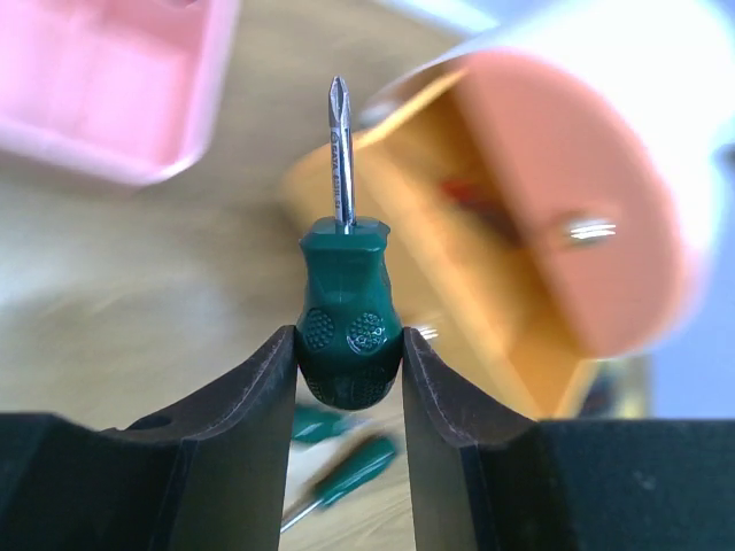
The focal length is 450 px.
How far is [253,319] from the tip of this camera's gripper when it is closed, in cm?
21.6

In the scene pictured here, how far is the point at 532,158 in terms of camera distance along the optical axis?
244 mm

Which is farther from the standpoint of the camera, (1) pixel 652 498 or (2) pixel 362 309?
(2) pixel 362 309

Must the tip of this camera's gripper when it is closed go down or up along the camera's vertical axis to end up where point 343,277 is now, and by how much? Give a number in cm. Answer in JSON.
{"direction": "up", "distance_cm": 2.0}

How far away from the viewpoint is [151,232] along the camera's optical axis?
30.8 centimetres

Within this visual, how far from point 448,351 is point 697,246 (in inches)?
5.61

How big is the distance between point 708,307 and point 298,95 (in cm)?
70.7

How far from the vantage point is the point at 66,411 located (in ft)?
0.900

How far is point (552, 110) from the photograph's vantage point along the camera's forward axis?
0.730 feet

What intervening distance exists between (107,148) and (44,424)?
0.309 metres

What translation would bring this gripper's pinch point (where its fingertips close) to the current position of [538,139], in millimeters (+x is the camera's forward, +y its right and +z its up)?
(86, 94, 93)

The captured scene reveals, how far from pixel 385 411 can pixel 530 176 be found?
0.840 feet

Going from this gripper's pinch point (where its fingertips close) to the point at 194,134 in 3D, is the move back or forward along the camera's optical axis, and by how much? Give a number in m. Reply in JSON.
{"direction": "forward", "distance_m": 0.099}

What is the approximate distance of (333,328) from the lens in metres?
0.126

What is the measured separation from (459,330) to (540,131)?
0.113 m

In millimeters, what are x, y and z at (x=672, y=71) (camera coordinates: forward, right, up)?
(238, 162, 112)

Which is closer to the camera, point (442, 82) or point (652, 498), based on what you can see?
point (652, 498)

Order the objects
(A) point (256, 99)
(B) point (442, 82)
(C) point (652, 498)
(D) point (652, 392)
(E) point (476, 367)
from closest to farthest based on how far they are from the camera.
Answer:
(C) point (652, 498) < (B) point (442, 82) < (E) point (476, 367) < (A) point (256, 99) < (D) point (652, 392)

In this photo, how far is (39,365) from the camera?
0.268 metres

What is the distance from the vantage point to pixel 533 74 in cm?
21.8

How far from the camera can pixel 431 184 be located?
0.324 meters

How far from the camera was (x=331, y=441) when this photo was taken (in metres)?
0.381

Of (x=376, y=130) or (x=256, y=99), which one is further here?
(x=256, y=99)

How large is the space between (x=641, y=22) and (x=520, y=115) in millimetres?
96

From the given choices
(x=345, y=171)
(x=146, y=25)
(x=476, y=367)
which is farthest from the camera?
(x=146, y=25)

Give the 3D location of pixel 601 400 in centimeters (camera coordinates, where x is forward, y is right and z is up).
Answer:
(52.7, 27.2, -14.1)

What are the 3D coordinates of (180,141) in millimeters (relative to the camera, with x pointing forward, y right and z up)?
(258, -109, 80)
